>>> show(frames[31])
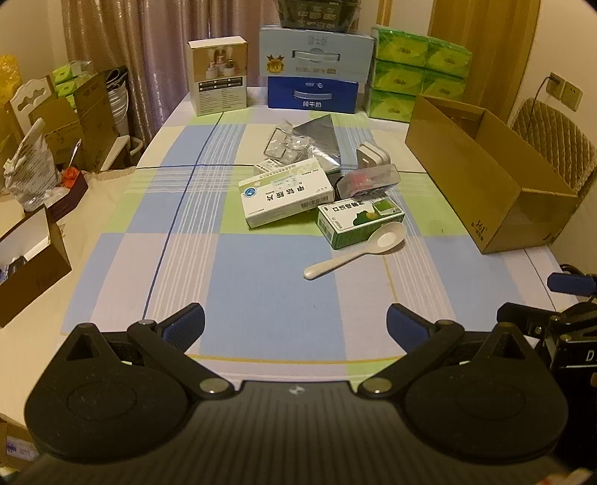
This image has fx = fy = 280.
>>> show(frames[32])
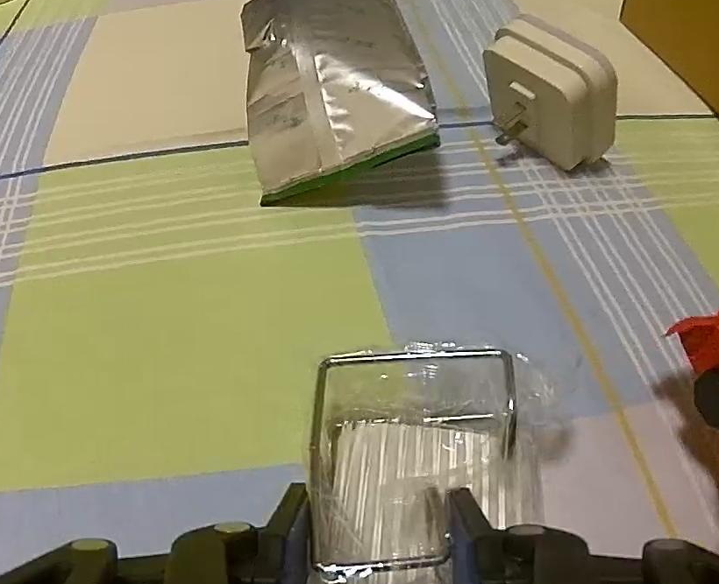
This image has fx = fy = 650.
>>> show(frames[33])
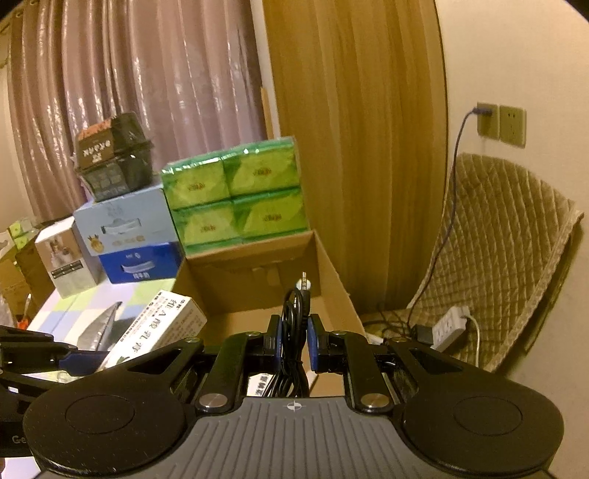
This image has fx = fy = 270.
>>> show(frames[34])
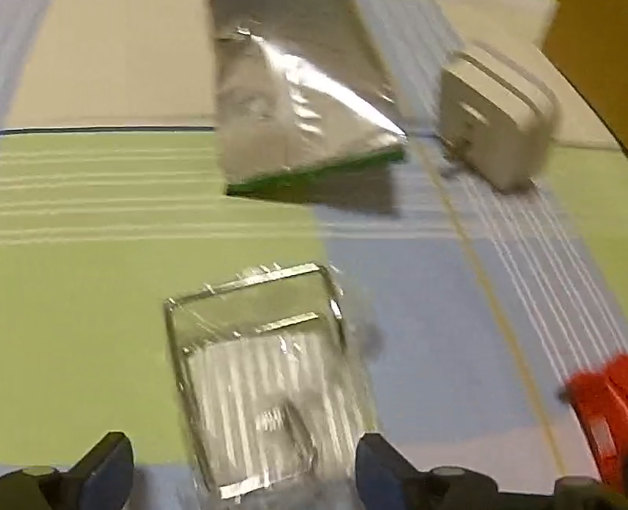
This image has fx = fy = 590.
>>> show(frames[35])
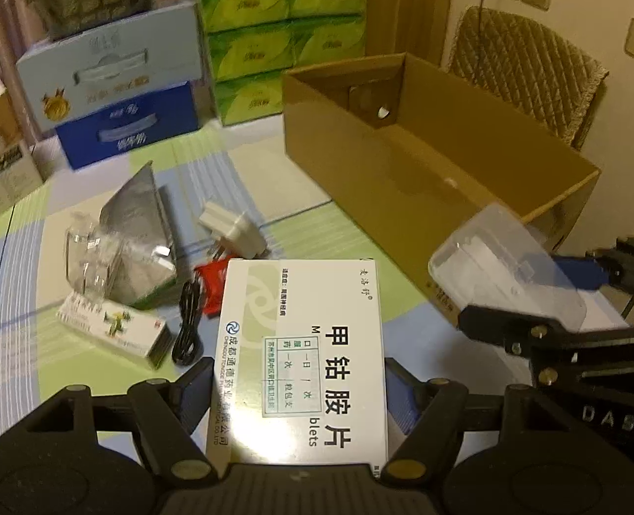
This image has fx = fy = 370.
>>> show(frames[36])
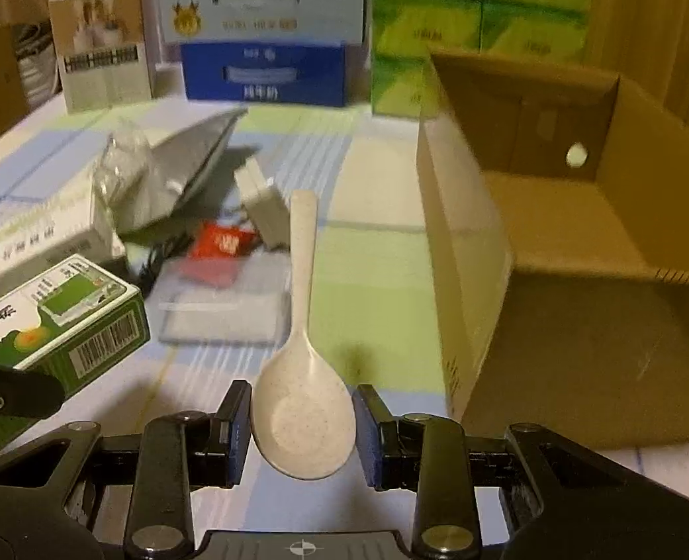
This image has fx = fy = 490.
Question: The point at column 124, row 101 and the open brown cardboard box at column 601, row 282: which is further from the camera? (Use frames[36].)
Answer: the point at column 124, row 101

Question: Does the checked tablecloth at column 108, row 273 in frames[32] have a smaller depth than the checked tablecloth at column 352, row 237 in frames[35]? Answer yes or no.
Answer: yes

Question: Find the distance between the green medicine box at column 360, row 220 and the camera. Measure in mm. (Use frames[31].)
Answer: approximately 352 mm

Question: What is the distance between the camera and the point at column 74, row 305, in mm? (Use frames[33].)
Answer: approximately 539 mm

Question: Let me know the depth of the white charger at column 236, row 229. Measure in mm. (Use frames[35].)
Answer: approximately 336 mm

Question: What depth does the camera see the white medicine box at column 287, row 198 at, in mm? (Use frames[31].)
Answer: approximately 361 mm

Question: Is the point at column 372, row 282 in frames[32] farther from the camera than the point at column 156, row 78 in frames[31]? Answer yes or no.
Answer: no

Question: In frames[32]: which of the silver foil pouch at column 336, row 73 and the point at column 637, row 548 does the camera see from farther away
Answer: the silver foil pouch at column 336, row 73

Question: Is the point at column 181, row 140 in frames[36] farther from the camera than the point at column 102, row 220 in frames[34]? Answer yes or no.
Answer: yes

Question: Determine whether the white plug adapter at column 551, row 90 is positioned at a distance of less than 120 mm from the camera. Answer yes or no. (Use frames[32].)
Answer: no

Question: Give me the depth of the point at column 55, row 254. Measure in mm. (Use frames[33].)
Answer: approximately 511 mm

